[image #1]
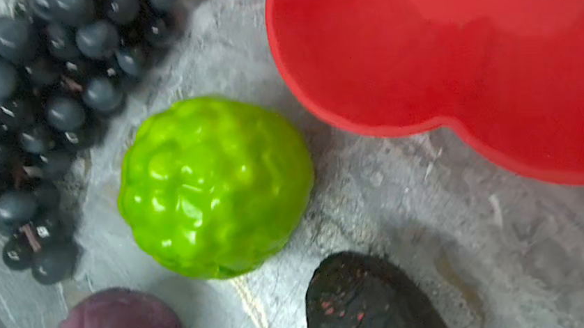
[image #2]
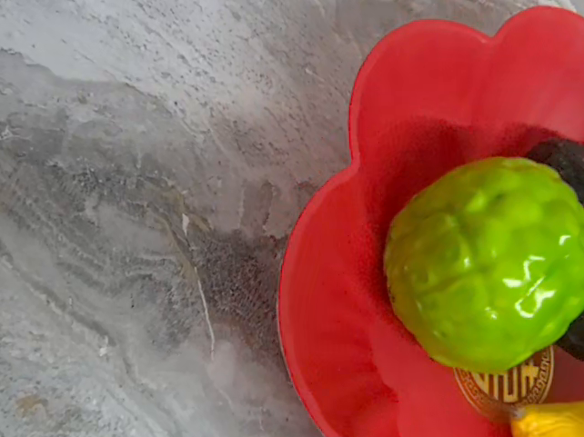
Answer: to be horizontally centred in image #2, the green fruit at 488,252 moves left.
